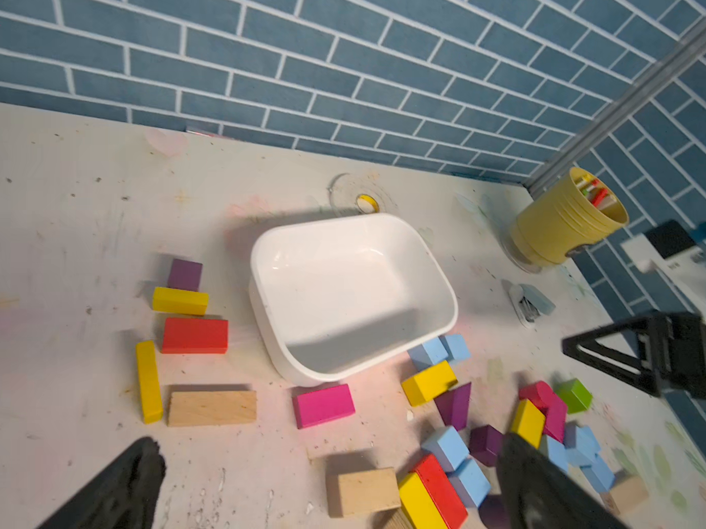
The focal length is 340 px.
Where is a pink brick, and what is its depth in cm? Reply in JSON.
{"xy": [323, 406], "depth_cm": 34.3}
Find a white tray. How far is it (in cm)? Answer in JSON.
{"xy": [353, 297], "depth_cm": 44.3}
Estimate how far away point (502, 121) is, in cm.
68.2
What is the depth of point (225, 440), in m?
0.306
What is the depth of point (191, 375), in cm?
32.6
